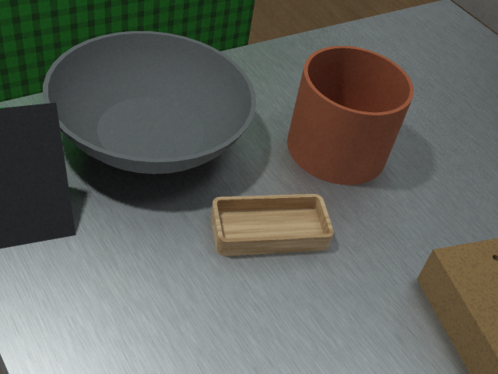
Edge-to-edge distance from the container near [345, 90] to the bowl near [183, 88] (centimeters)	2.8
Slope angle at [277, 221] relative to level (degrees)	0
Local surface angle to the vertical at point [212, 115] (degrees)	52
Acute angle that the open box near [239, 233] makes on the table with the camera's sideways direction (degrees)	10
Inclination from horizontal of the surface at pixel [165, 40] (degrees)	69
